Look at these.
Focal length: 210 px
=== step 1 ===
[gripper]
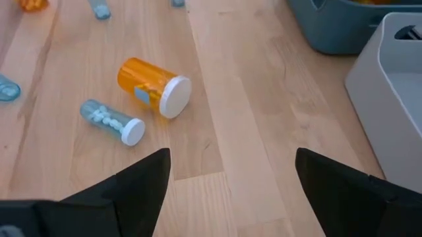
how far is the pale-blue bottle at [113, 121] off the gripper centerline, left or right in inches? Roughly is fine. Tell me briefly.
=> I'd say 4 inches left.
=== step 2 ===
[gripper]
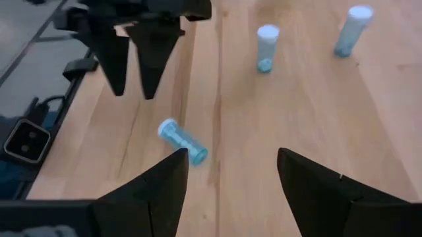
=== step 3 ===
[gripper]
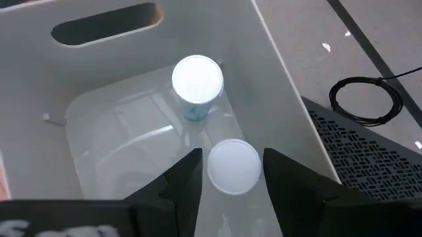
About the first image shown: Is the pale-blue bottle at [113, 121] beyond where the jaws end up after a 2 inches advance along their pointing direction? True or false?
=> True.
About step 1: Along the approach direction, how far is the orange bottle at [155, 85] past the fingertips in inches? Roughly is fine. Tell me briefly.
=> Around 4 inches to go.
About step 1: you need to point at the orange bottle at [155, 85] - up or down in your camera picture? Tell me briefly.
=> It's up.
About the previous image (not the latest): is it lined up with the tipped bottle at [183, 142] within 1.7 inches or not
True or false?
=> False.
